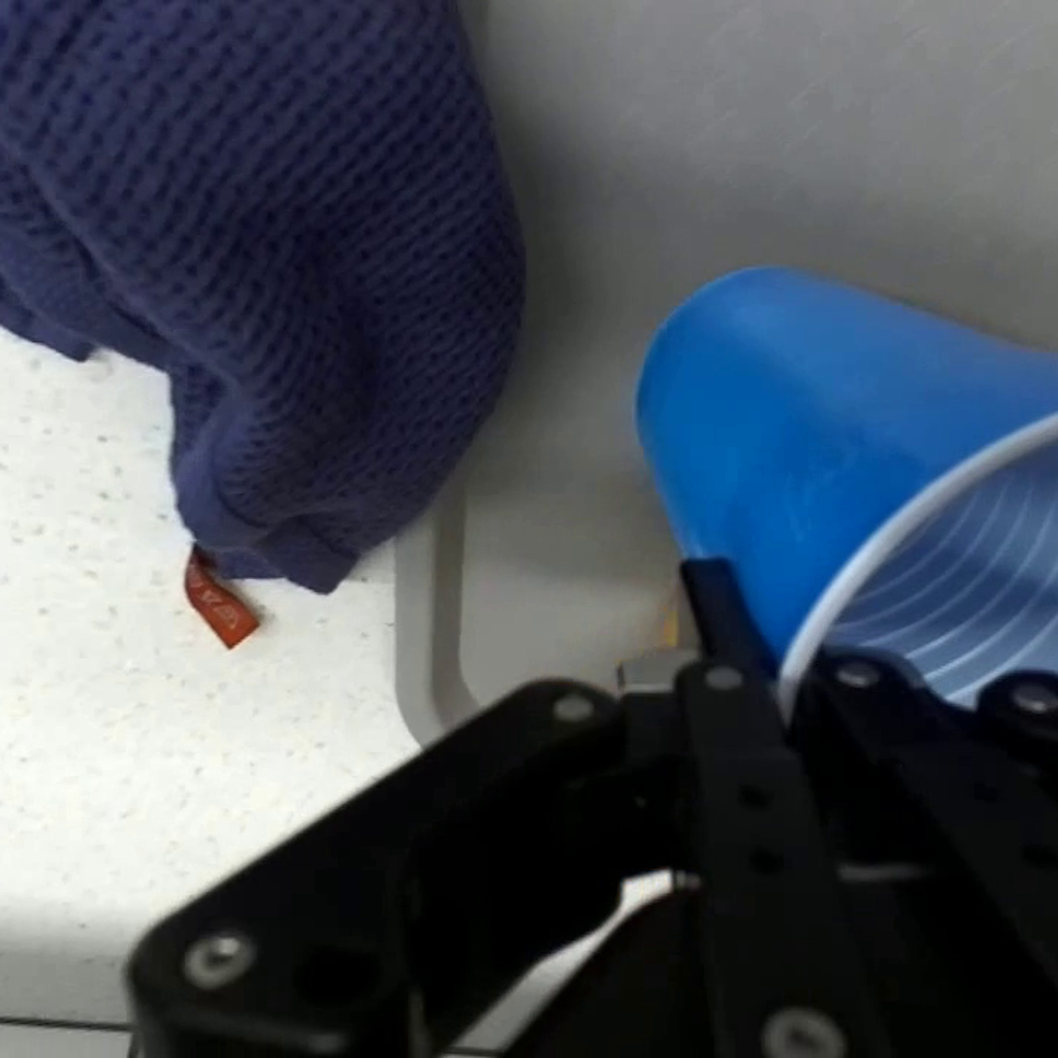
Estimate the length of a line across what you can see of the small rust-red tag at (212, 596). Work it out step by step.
Real size ~ 3.0 cm
Edge pixels: (186, 563), (244, 637)
Apparent size = sqrt((244 - 186)**2 + (637 - 563)**2) = 94 px
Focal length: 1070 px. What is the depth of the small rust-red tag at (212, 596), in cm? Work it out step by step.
Depth = focal length * real size / apparent size = 1070 * 3.0 / 94 = 34.1 cm
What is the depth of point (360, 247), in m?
0.211
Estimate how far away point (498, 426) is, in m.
0.309
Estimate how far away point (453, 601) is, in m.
0.340
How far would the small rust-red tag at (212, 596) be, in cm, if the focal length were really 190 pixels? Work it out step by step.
Depth = focal length * real size / apparent size = 190 * 3.0 / 94 = 6.1 cm
